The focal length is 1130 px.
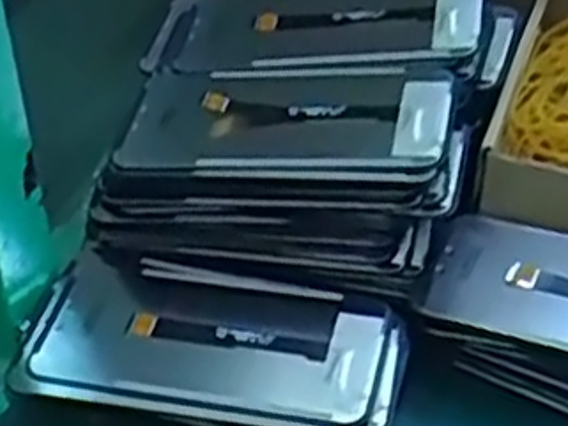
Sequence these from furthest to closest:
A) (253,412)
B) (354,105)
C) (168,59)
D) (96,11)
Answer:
(96,11) > (168,59) > (354,105) > (253,412)

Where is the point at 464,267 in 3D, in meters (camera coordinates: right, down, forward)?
(0.087, 0.027, 0.546)

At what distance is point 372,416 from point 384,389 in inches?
0.64

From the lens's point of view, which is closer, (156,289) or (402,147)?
(402,147)

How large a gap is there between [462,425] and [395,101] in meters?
0.161

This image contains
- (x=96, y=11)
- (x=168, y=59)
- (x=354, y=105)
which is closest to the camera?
(x=354, y=105)

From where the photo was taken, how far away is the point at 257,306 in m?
0.555

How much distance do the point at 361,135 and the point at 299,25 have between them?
9.7 centimetres

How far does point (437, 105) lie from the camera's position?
1.718ft

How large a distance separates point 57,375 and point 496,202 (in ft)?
0.773

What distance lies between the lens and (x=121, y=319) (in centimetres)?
52.4

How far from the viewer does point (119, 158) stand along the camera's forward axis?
533mm

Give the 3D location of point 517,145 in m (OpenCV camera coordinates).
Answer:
(0.123, -0.035, 0.598)

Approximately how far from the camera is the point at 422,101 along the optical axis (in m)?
0.523

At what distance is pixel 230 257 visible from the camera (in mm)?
557

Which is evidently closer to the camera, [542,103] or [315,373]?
[315,373]

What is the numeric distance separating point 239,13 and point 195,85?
0.065 m

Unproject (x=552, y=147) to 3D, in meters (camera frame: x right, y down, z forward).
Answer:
(0.138, -0.033, 0.580)

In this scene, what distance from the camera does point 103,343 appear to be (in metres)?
0.517

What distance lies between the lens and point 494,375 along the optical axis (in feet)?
1.760

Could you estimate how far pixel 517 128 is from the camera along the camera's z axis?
0.600m

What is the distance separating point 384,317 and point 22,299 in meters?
0.174

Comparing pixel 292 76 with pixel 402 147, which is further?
pixel 292 76
